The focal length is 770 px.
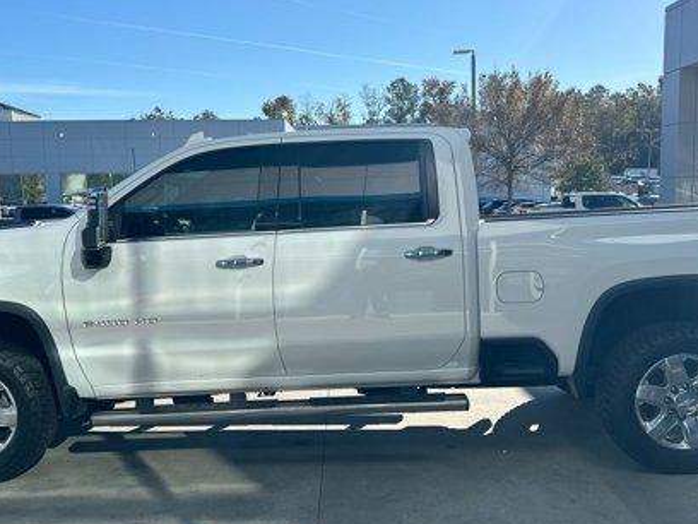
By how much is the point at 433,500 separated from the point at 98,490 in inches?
77.4

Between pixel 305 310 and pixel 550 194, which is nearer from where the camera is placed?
pixel 305 310

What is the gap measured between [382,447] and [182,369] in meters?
1.50

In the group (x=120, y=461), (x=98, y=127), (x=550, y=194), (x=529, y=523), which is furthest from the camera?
(x=98, y=127)

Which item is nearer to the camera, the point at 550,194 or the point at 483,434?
the point at 483,434

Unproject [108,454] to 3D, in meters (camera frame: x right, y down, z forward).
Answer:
(-1.61, 1.29, 5.17)

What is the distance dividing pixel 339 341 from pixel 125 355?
1.23 m

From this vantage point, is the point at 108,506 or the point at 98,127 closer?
the point at 108,506

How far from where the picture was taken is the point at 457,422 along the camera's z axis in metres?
5.66

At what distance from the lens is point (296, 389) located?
457 cm

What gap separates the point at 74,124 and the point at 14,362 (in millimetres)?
45798

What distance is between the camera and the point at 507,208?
22.1 m

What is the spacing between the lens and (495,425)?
5.62 meters

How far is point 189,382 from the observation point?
451cm

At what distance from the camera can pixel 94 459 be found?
5.08 metres

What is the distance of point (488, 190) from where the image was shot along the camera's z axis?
32.3 metres

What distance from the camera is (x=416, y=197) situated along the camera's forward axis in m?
4.54

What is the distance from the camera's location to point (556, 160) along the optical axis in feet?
90.4

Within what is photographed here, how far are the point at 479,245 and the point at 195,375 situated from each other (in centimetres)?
181

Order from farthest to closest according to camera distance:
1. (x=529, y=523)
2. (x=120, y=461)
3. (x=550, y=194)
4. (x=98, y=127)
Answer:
(x=98, y=127)
(x=550, y=194)
(x=120, y=461)
(x=529, y=523)

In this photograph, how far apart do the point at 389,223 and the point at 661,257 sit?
157 cm

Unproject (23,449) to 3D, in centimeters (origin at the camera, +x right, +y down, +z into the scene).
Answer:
(-190, 109, 451)

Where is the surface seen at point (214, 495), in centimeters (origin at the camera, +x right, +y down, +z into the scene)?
(-77, 133, 441)
